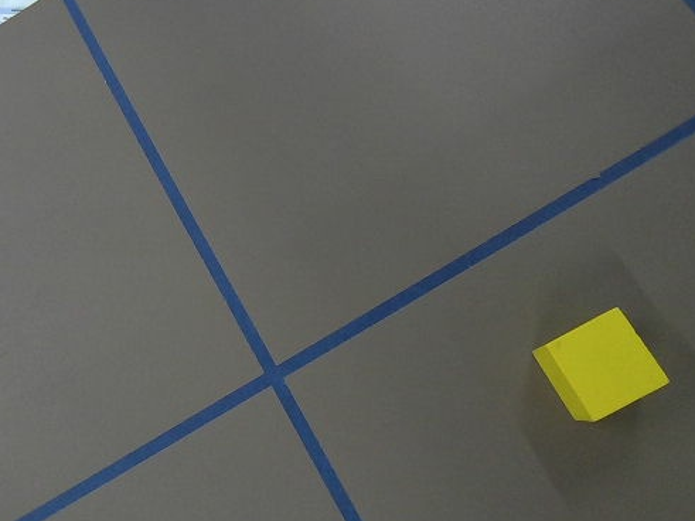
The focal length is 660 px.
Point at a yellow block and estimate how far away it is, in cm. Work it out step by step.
Position in the image: (598, 365)
Endpoints: (579, 326), (622, 407)
Span in the image = sqrt((622 - 579)^2 + (407 - 326)^2) = 92 px
True span ≈ 5.1 cm
Depth = focal length * true span / span in the image = 660 * 5.1 / 92 = 36.6 cm
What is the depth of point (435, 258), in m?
0.47
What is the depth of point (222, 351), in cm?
49.1
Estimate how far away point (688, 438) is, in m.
0.42
